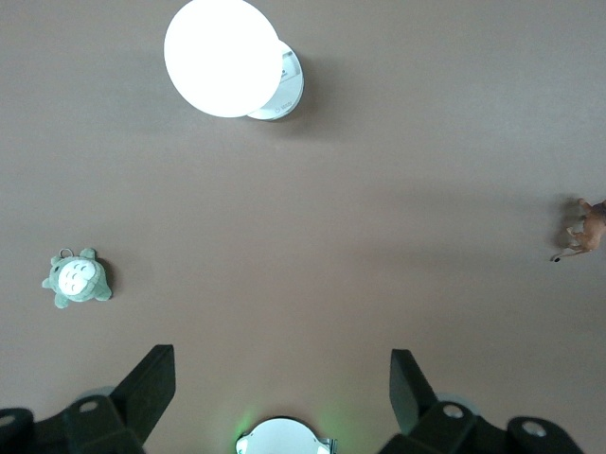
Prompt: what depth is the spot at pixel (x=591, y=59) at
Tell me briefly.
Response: The spot at pixel (x=591, y=59) sits about 54.7 cm away.

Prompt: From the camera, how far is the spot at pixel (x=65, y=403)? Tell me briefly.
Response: Maybe 74.5 cm.

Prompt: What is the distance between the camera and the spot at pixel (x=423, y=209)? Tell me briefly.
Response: It's roughly 61.3 cm from the lens.

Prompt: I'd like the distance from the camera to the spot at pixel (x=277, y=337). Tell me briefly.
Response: Looks like 68.3 cm.

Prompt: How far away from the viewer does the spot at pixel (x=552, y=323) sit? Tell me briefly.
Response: I'd estimate 64.8 cm.

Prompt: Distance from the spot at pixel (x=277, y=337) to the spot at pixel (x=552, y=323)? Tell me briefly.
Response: It comes to 49.4 cm.

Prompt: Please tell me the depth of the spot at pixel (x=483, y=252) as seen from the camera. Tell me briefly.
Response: It's 62.5 cm away.

